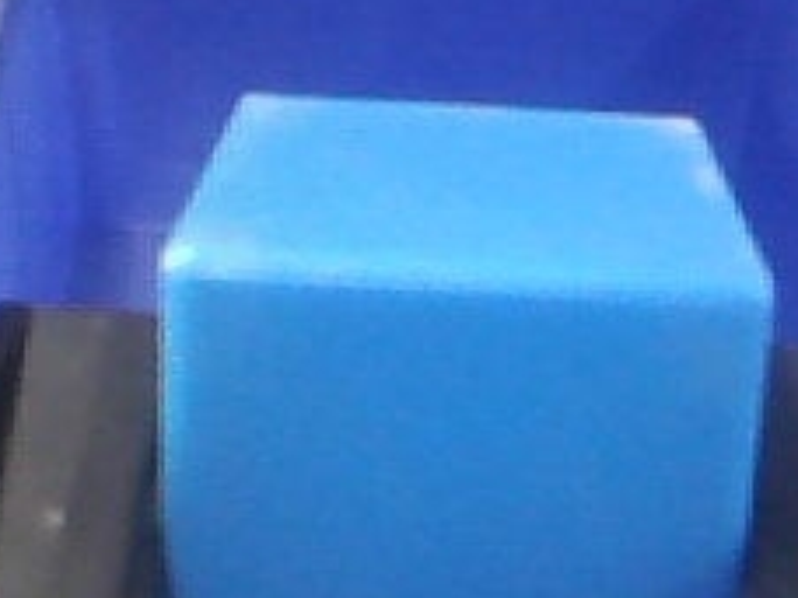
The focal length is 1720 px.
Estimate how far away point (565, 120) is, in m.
0.12
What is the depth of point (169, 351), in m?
0.10
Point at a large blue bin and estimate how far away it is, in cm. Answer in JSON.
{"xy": [127, 15], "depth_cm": 72.1}
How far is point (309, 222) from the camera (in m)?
0.10
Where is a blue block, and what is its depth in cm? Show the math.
Position in the image: (470, 330)
Edge pixels: (167, 436), (751, 465)
Span in pixels = √((751 − 167)² + (465 − 436)²) = 585 px
Actual span ≈ 3.4 cm
Distance from the camera = focal length × actual span / span in pixels = 1720 × 3.4 / 585 = 10.0 cm
